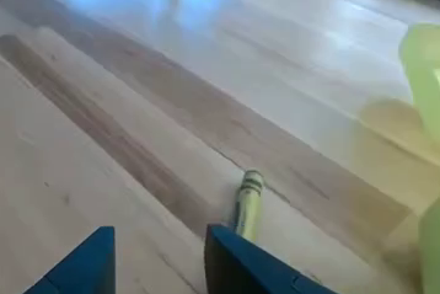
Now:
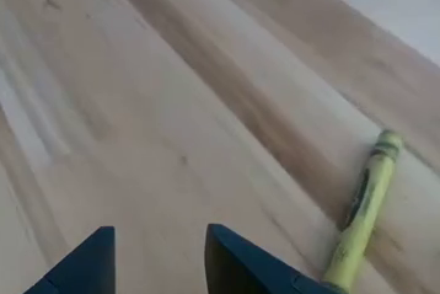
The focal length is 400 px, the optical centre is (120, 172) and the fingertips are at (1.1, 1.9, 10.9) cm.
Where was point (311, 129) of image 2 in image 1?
[185, 172]
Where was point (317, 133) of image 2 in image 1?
[191, 175]
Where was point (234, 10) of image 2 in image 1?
[112, 79]
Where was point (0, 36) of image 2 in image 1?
out of view
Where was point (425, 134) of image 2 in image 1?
[278, 176]
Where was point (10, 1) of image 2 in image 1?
out of view
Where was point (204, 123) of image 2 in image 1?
[86, 167]
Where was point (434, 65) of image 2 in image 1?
[277, 126]
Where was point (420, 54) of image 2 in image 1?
[268, 120]
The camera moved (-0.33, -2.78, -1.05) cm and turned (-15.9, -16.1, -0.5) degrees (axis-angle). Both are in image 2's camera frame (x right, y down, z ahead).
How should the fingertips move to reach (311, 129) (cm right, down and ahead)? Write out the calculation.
Same point in image 1: (185, 172)
Lens distortion: small
Corrected for the turn = (185, 172) rotated by (15.9, 16.1, 0.5) degrees = (316, 53)
Shift in y = 53 - 129 = -76 px
Pixels from centre = 53 - 172 = -119 px
Depth = (focal length * move down - pixels from centre * move ahead) / shift = (400 * (-2.78) - (-119) * (-1.05)) / (-76) = (-1112 - 124.95) / (-76) = -1236.95 / (-76) = 16.3 cm
Right of the camera = (x - centre x) * depth / focal length = (311 - 120) * 16.3 / 400 = 7.8 cm
Down from the camera = (y - centre y) * depth / focal length = (129 - 172) * 16.3 / 400 = -1.8 cm
From the fingertips = (right, down, depth) - fingertips = (7.8, -1.8, 16.3) - (1.1, 1.9, 10.9) = (6.7, -3.7, 5.4) cm
Is that point where the fingertips would close? no
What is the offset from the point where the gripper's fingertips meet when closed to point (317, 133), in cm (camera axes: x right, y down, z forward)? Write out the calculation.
Same point in image 1: (191, 175)
Lens distortion: small
Corrected for the turn = (191, 175) rotated by (15.9, 16.1, 0.5) degrees = (323, 56)
Shift in y = 56 - 133 = -77 px
Pixels from centre = 56 - 172 = -116 px
Depth = (focal length * move down - pixels from centre * move ahead) / shift = (400 * (-2.78) - (-116) * (-1.05)) / (-77) = (-1112 - 121.8) / (-77) = -1233.8 / (-77) = 16.0 cm
Right of the camera = (x - centre x) * depth / focal length = (317 - 120) * 16.0 / 400 = 7.9 cm
Down from the camera = (y - centre y) * depth / focal length = (133 - 172) * 16.0 / 400 = -1.6 cm
From the fingertips = (right, down, depth) - fingertips = (7.9, -1.6, 16.0) - (1.1, 1.9, 10.9) = (6.8, -3.5, 5.1) cm
Is that point where the fingertips would close? no
